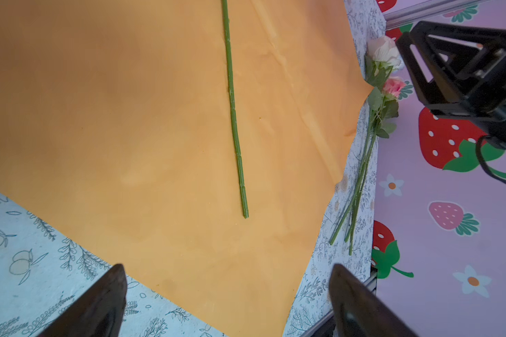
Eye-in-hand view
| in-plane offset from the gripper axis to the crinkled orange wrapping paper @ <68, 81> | left 106 mm, then up 54 mm |
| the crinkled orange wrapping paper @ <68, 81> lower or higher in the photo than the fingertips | higher |
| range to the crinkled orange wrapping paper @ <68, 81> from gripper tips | 152 mm |
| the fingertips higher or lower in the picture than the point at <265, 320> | higher |
